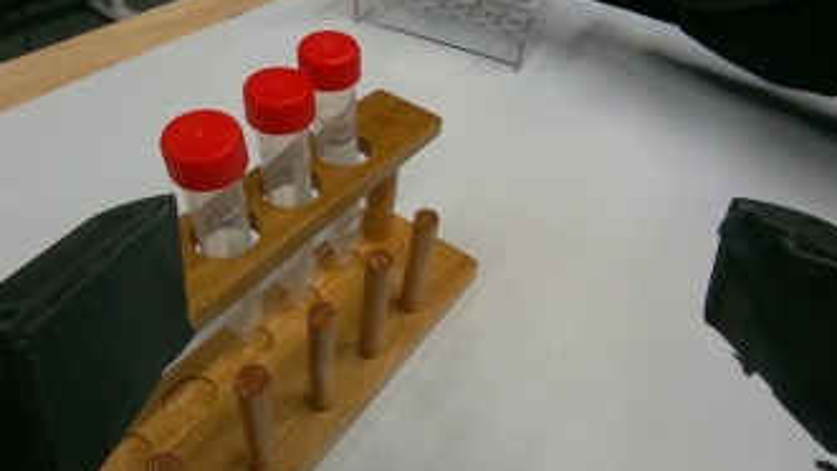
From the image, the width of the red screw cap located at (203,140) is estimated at 2.0 centimeters.
